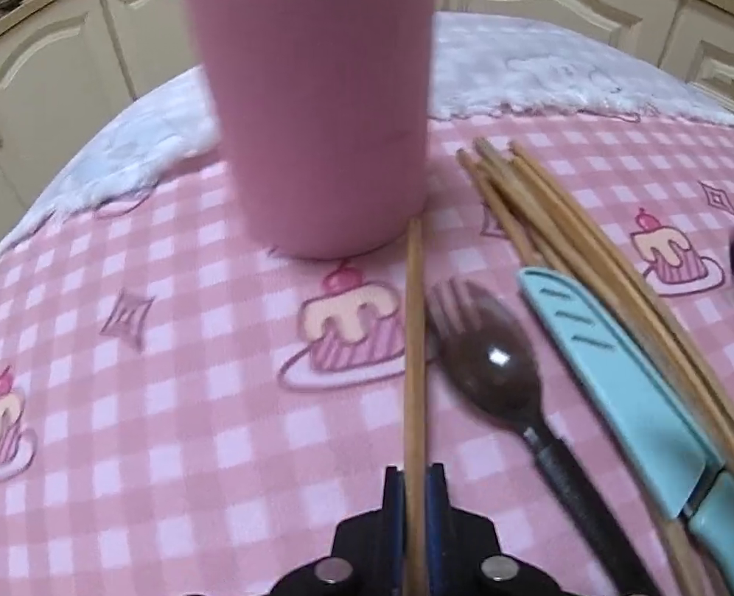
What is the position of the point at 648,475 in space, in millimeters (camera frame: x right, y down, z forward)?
(83, 50, 107)

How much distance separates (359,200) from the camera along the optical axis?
0.156 metres

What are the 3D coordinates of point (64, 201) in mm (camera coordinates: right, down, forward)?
(-175, -62, 216)

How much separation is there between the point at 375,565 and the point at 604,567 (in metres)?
0.075

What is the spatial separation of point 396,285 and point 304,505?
0.084m

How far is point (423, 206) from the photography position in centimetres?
19.1

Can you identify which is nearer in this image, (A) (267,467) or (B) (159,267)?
(A) (267,467)

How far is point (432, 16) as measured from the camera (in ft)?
0.403

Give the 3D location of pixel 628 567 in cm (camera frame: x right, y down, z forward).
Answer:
(7.5, 7.5, 9.7)

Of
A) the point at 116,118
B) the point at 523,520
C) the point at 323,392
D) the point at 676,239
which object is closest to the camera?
the point at 523,520

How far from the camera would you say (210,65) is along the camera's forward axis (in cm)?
12.0

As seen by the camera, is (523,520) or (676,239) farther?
(676,239)

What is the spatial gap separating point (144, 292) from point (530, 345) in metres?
0.149

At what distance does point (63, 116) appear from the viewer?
34.07 inches

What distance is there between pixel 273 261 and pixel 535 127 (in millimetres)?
163

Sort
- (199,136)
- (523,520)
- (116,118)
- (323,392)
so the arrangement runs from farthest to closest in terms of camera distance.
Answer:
(116,118), (199,136), (323,392), (523,520)

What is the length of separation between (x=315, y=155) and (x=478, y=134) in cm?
12.2

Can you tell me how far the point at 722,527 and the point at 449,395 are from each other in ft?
0.327

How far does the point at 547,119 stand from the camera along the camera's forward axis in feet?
0.779

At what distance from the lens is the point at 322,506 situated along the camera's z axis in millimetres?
119

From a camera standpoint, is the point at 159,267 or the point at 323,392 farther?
the point at 159,267

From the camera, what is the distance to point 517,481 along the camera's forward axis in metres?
0.120

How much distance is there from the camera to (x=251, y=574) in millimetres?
108
